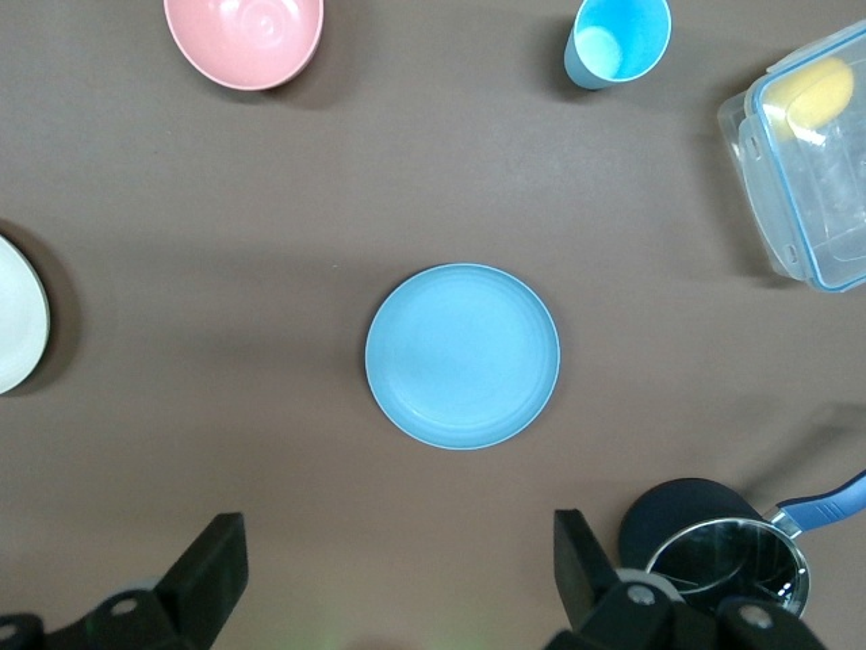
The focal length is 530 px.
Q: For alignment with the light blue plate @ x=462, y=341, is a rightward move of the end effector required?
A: Yes.
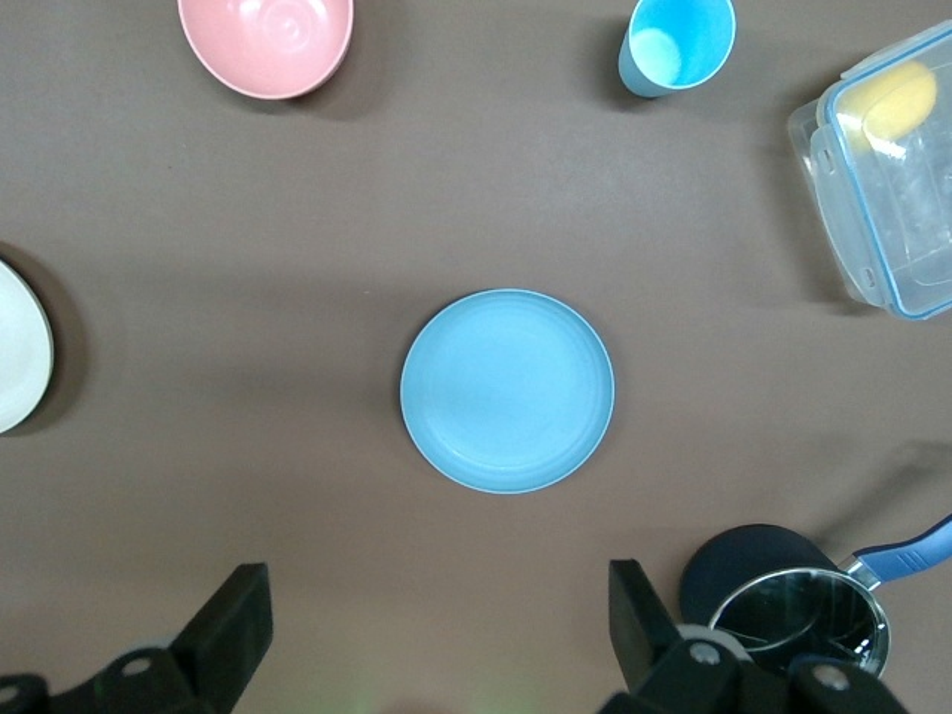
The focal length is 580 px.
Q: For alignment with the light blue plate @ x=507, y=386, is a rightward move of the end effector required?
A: Yes.
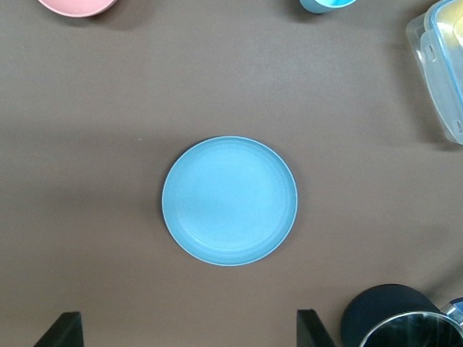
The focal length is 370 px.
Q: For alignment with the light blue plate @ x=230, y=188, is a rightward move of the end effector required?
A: Yes.
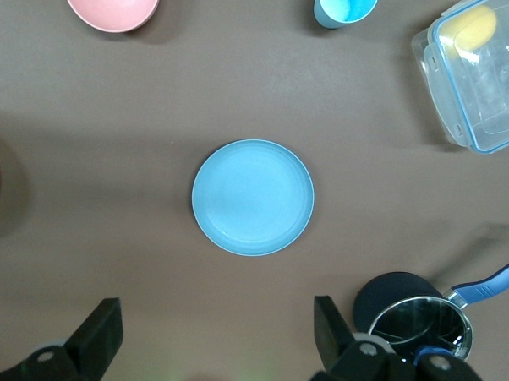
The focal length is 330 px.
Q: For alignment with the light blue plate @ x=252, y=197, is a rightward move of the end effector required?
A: Yes.
